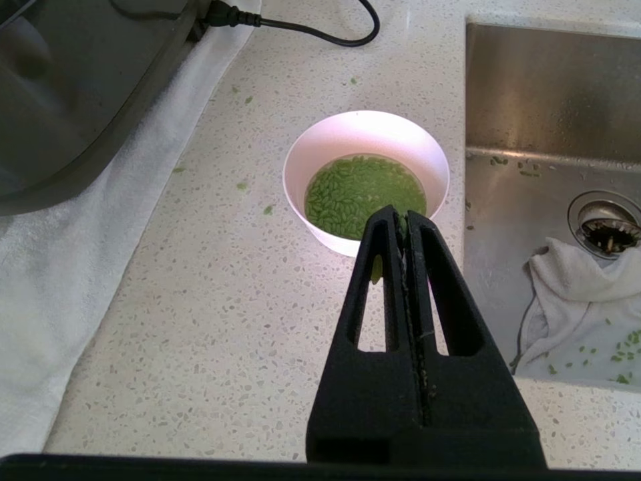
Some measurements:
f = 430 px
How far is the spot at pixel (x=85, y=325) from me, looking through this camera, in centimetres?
33.3 cm

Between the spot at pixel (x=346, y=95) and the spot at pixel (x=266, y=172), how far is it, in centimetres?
12.1 cm

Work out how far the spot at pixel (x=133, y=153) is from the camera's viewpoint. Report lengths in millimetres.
400 mm

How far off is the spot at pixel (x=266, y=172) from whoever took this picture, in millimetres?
398 mm

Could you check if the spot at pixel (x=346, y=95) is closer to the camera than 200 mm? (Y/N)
N

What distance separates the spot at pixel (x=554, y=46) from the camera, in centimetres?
50.3 cm

